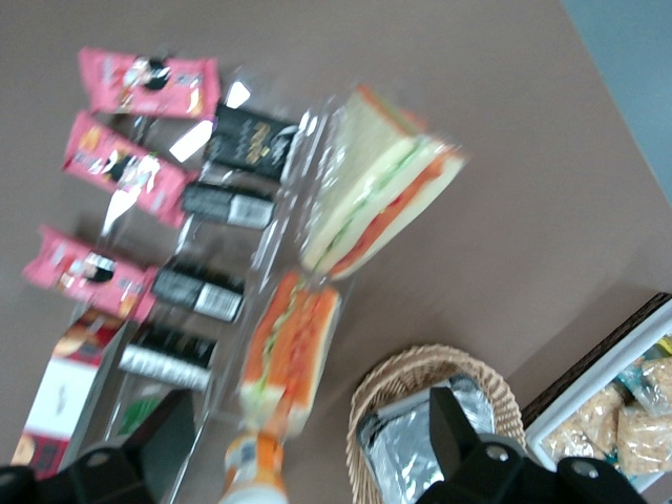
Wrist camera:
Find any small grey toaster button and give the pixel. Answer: not in view
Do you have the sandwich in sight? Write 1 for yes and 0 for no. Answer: 1
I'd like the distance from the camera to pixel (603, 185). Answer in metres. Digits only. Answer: 0.542
